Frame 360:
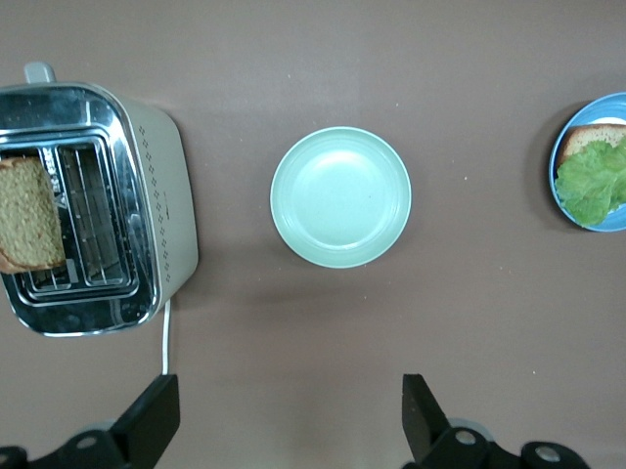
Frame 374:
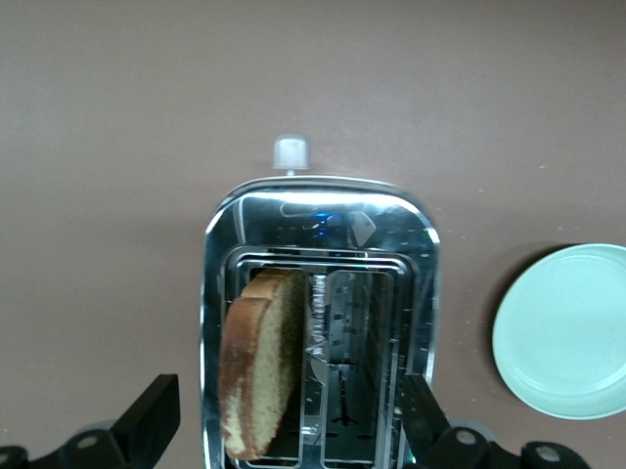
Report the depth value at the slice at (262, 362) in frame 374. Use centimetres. 20.8 cm.
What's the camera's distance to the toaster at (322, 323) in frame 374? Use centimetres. 23.8 cm.
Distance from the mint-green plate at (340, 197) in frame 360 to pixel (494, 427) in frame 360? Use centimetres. 47.8 cm.
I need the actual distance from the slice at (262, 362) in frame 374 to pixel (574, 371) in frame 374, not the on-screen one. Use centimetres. 39.6 cm.
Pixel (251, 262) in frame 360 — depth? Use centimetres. 56.7 cm.
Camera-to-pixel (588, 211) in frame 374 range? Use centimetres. 40.3 cm.
